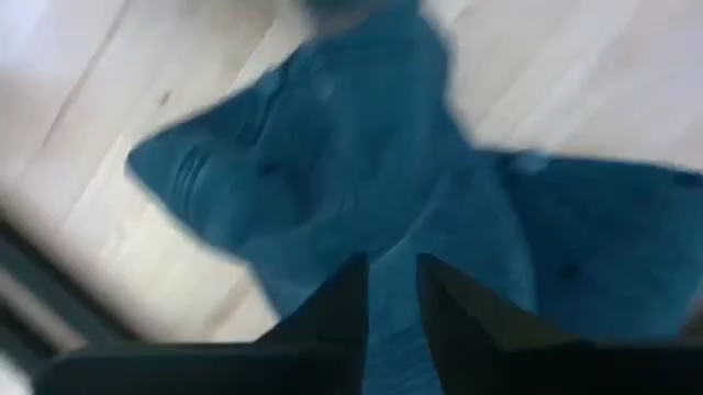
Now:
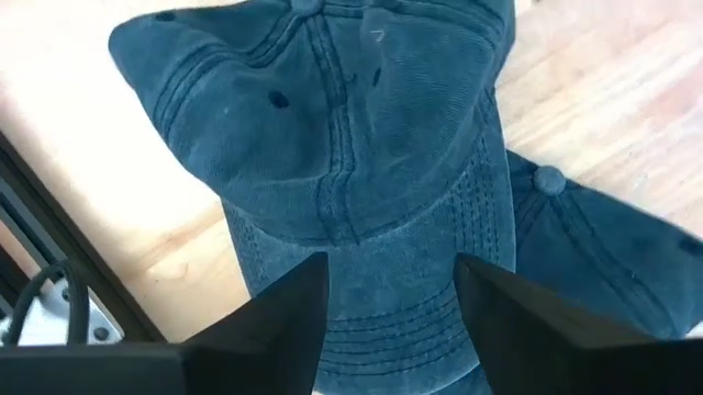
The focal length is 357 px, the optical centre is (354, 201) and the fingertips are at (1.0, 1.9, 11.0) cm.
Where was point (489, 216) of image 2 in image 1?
[482, 211]
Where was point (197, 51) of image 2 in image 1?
[190, 153]
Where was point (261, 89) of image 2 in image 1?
[251, 166]
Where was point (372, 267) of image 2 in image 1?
[388, 284]
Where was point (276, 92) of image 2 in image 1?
[265, 164]
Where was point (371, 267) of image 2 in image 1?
[388, 284]
